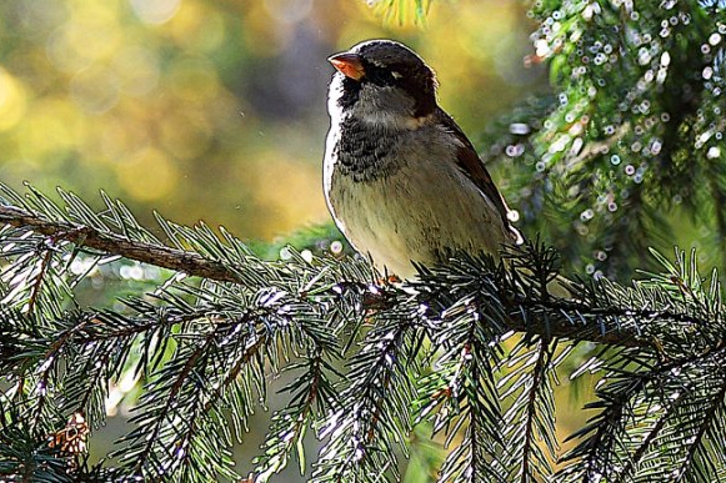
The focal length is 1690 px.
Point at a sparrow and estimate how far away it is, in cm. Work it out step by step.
Location: (404, 165)
Edge pixels: (349, 50), (446, 257)
Size in the image = √((446 - 349)² + (257 - 50)²) = 229 px
Actual size ≈ 8.7 cm
Distance from the camera = focal length × actual size / size in the image = 1690 × 8.7 / 229 = 64.2 cm
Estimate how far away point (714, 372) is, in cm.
45.5
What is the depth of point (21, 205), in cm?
48.0
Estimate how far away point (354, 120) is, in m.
0.66
